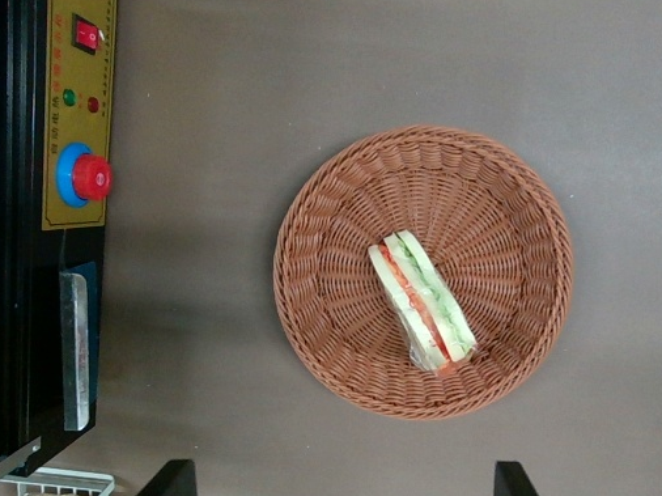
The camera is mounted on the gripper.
Query: Trimming a strip off just one side edge, which side, left or right, would you crop to cut out the sandwich @ (423, 300) but keep the red button @ (77, 177)?
Result: right
Query: Which side of the sandwich @ (423, 300) is the midpoint between the red button @ (77, 177) and the sandwich @ (423, 300), right or left?
Result: left
